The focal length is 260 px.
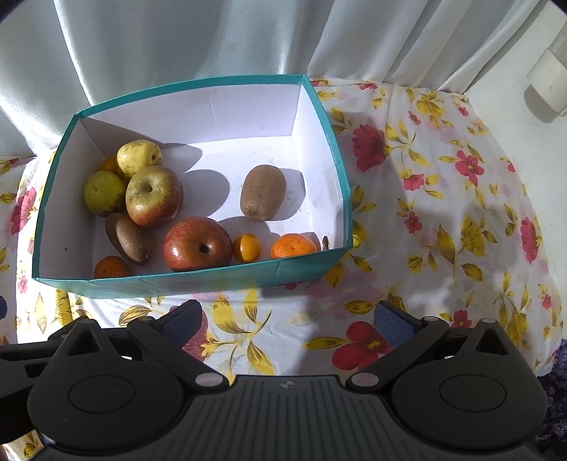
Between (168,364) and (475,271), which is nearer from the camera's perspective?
(168,364)

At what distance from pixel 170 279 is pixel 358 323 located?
0.201 metres

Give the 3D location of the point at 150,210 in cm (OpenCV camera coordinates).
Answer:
(-13.9, -2.9, 24.5)

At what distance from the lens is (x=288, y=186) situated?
0.323 metres

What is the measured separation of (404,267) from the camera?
302 mm

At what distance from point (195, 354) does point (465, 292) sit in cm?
35.0

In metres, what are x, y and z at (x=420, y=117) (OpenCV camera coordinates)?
(0.240, -0.220, 0.396)

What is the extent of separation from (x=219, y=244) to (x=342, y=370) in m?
0.185

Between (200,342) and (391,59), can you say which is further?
(391,59)

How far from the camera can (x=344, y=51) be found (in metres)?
0.337

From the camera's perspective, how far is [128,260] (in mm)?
255

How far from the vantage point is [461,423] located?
1.37 inches

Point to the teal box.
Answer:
[198, 284]

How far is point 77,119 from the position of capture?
22.2cm

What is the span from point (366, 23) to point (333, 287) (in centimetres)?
37.4

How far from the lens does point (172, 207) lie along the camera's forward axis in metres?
0.257

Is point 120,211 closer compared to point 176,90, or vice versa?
point 176,90

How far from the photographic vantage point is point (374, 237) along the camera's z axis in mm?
311
